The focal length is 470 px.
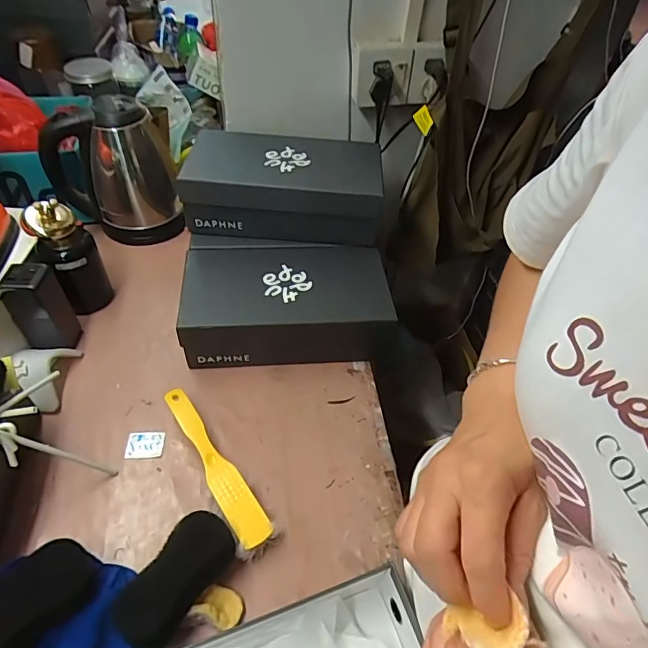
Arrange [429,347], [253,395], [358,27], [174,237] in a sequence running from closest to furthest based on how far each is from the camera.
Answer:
[253,395], [358,27], [174,237], [429,347]

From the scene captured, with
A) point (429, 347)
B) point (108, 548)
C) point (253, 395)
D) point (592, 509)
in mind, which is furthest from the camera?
point (429, 347)

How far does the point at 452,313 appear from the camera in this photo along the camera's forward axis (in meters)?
1.241

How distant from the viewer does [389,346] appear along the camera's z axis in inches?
44.54

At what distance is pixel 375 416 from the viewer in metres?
0.651

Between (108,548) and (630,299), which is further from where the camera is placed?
(108,548)

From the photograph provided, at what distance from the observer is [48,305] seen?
0.622 meters

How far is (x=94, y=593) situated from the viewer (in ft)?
1.536

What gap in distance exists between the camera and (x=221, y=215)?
700 millimetres

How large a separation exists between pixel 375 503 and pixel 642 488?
0.406m

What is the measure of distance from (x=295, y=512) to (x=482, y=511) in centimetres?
35.5

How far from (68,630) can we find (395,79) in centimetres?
83.4

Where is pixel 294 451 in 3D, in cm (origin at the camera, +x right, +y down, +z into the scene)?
(-3.9, 16.6, 60.8)

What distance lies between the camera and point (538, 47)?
0.772 metres

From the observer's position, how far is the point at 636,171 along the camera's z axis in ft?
0.716

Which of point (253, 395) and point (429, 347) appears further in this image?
point (429, 347)

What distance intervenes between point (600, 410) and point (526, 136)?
746 mm

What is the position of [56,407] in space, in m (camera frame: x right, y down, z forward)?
(-0.347, 0.108, 0.605)

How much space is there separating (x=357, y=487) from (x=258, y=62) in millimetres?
768

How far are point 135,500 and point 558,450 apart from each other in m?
0.488

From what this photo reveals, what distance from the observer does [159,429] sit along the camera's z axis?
0.615 m

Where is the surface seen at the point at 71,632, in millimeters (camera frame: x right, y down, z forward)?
(-242, 295, 447)
